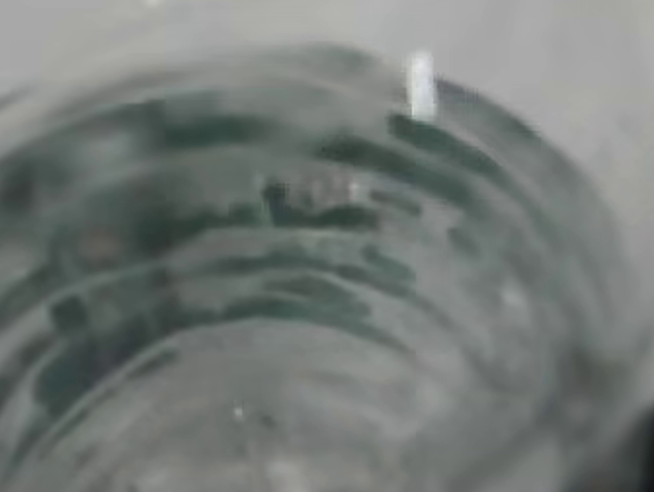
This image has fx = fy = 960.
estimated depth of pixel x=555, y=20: 0.234 m
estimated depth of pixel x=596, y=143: 0.204 m
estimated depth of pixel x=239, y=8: 0.255 m
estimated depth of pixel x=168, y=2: 0.262 m
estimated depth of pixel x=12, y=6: 0.269 m
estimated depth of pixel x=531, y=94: 0.217 m
